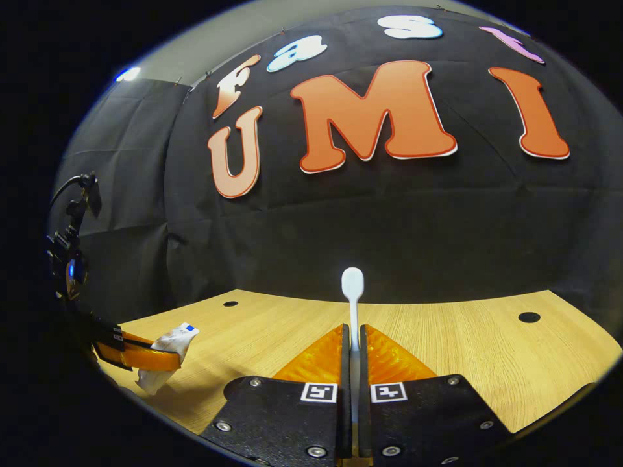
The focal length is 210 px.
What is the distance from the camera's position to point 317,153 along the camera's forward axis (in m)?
0.469

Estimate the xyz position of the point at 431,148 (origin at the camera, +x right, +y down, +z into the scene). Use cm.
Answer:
(23.3, -20.1, 33.9)

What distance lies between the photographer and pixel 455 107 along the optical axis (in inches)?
10.99

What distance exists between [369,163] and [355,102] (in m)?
0.177

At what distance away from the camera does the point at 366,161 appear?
0.418 m

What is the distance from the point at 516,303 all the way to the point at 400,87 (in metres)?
0.630

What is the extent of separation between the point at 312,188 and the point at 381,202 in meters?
0.174

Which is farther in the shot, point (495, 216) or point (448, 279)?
point (448, 279)

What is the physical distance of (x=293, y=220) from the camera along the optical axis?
0.555 metres

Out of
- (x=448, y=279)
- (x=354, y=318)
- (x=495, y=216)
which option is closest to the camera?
(x=354, y=318)

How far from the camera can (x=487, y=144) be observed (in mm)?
270

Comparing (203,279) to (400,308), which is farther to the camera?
(203,279)

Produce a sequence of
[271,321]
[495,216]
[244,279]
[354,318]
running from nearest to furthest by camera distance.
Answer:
[354,318], [495,216], [271,321], [244,279]

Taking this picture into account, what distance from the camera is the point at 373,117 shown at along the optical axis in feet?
1.240

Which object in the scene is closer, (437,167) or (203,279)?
(437,167)

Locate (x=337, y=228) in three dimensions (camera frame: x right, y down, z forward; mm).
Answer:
(62, -13, 499)

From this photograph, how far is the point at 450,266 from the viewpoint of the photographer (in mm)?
381

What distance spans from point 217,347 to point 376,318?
36.0 cm

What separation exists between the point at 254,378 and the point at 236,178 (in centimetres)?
65.4

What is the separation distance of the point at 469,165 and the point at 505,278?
310 millimetres

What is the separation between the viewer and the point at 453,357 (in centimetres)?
20.8

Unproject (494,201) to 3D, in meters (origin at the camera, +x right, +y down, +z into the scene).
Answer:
(0.366, -0.081, 0.296)

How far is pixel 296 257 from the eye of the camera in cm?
58.4
